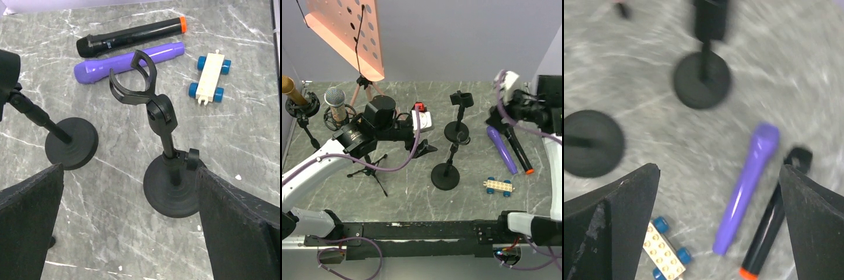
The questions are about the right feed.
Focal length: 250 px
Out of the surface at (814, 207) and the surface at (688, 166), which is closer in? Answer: The surface at (814, 207)
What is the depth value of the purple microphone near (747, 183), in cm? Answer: Approximately 42.6 centimetres
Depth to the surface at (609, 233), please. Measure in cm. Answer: Approximately 9.5 centimetres
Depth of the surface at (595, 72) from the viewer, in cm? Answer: Approximately 46.4 centimetres
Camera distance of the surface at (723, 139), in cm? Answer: Approximately 46.3 centimetres
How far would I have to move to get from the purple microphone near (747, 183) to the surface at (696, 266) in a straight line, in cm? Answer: Approximately 16.7 centimetres
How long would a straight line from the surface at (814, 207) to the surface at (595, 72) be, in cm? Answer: Approximately 46.4 centimetres
